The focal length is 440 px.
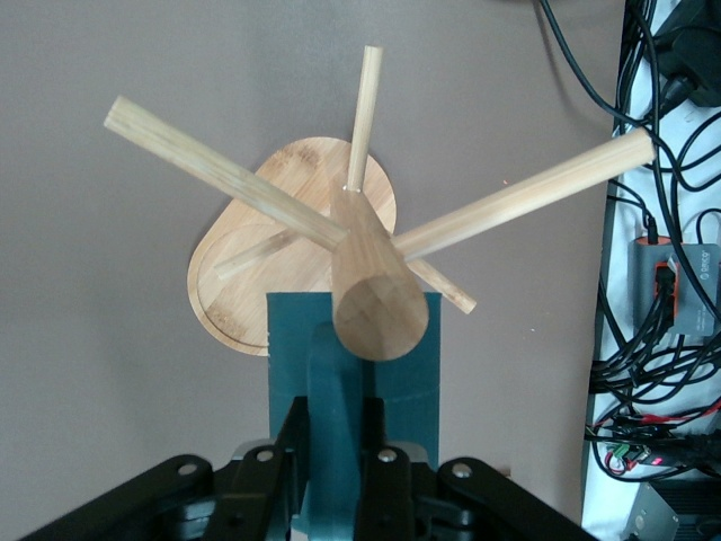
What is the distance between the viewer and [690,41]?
13.85 inches

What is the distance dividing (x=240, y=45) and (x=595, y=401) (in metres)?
0.50

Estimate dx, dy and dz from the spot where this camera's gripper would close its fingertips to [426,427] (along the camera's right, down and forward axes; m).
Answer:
(0.035, -0.003, 0.007)

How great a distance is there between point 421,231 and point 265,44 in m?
0.27

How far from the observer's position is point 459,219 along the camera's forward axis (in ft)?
0.48

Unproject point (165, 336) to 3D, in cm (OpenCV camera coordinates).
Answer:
(-18.9, 5.8, 41.3)

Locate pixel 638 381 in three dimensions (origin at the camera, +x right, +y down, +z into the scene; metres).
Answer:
(0.289, 0.112, 0.457)

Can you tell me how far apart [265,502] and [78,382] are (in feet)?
1.38

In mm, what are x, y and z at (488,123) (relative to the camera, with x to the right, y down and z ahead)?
(108, -132, 377)

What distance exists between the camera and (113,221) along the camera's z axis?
375 millimetres

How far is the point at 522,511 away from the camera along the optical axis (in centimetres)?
9.5

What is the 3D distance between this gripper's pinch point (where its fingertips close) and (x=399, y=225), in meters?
0.26

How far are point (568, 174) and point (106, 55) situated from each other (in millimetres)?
361

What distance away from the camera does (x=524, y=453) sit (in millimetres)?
495

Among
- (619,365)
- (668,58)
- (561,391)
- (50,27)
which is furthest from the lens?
(561,391)

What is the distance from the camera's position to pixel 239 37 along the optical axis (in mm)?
339

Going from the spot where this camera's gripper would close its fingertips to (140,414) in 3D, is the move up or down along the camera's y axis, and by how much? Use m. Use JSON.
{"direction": "down", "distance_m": 0.078}

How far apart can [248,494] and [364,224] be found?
10.1 centimetres

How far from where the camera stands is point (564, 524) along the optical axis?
90 millimetres

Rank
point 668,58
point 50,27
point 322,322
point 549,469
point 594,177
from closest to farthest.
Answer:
1. point 594,177
2. point 322,322
3. point 50,27
4. point 668,58
5. point 549,469

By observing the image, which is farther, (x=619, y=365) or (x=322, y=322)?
(x=619, y=365)

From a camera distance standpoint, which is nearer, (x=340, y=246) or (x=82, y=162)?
(x=340, y=246)

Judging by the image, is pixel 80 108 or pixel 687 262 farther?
pixel 687 262

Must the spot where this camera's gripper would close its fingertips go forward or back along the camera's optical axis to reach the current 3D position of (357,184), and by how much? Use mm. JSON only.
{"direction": "forward", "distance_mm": 90}

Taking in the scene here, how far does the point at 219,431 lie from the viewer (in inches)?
17.78

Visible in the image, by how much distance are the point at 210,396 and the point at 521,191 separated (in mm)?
394

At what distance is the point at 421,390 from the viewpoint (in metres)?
0.17
